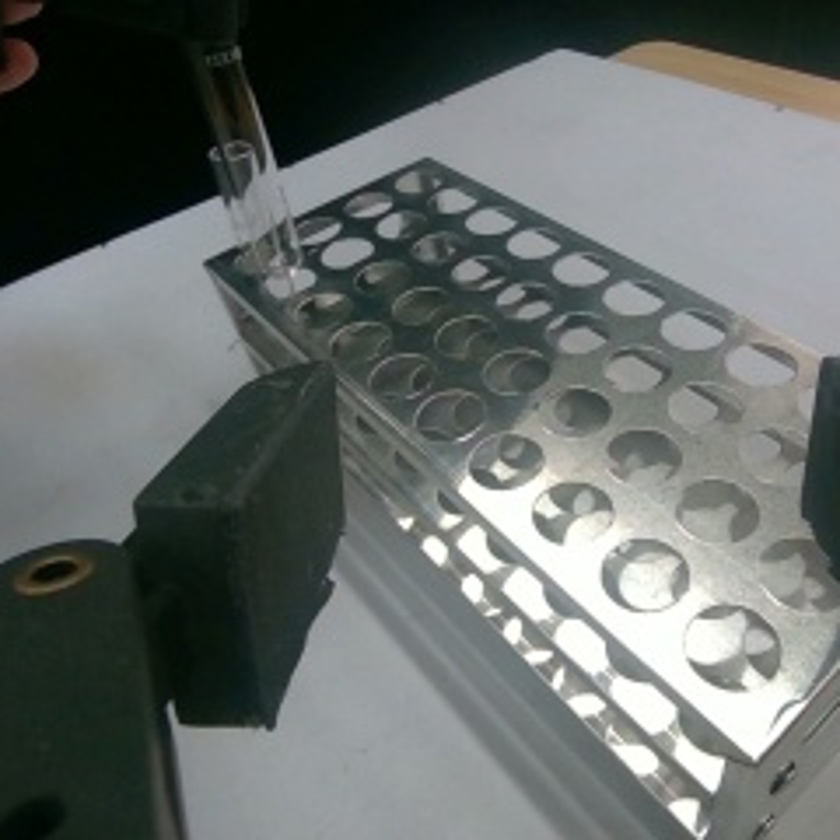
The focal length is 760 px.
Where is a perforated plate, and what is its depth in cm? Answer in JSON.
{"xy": [579, 411], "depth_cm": 19.8}
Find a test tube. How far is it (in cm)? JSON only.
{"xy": [246, 169], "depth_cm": 23.7}
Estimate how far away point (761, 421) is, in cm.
18.9
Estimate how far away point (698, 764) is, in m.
0.16
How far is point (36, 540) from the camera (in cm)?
28.4
